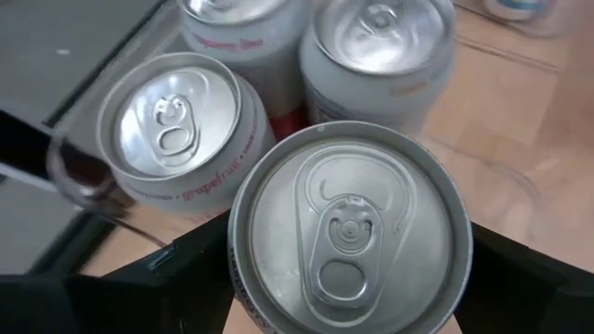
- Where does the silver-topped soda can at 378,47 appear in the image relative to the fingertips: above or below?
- Above
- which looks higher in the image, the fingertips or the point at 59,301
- The fingertips
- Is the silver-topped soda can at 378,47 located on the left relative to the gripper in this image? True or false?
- False
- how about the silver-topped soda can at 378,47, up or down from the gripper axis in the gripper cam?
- Up
